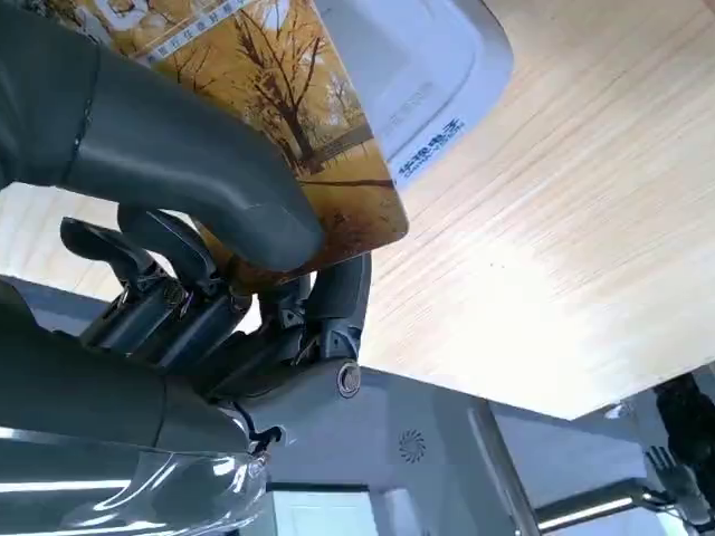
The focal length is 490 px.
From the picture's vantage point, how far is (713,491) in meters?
1.657

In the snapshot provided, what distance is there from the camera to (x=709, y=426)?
5.916 ft

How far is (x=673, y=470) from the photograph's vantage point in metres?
1.686

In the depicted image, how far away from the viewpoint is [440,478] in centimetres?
137.7
